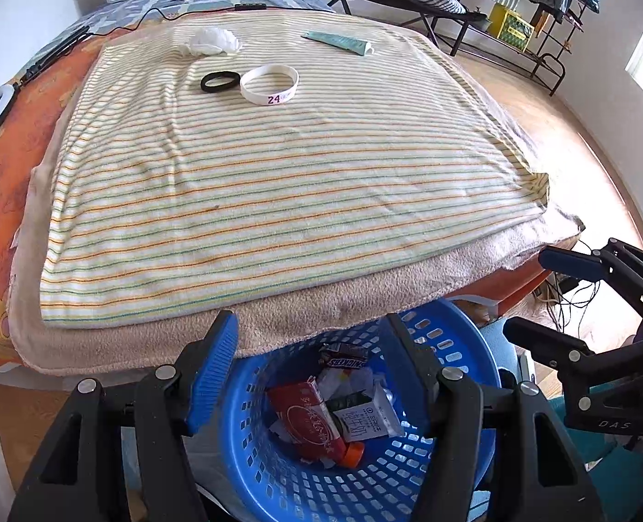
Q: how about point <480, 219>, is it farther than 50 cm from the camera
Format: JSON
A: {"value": false}
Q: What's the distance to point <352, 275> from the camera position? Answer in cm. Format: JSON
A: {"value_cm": 17.4}
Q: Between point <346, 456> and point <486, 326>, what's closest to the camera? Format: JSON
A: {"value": "point <346, 456>"}
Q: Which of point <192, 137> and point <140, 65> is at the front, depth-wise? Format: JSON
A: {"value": "point <192, 137>"}
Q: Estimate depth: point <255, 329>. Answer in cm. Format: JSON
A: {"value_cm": 15.6}
